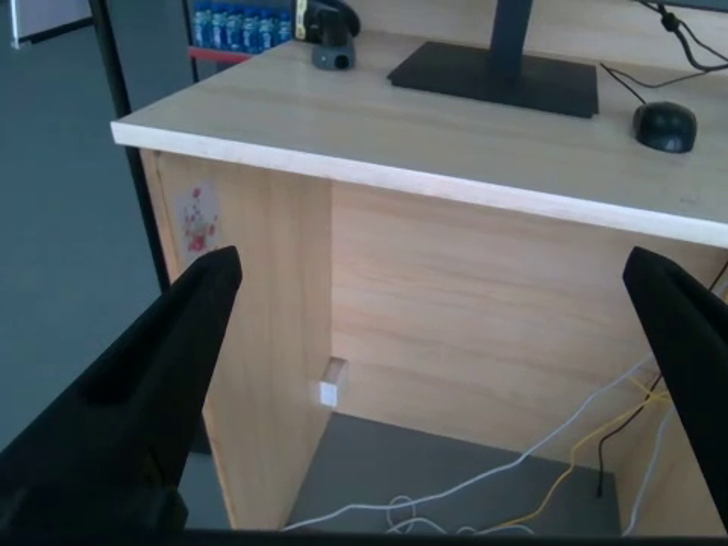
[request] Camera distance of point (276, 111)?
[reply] Estimated at 43 centimetres.
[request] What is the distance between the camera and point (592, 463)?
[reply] Its depth is about 114 centimetres.
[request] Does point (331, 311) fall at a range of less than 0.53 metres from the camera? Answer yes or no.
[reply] No.
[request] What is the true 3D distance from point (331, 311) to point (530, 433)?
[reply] roughly 56 centimetres
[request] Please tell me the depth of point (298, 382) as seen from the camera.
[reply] Approximately 98 centimetres.
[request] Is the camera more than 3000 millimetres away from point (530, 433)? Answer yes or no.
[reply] No.
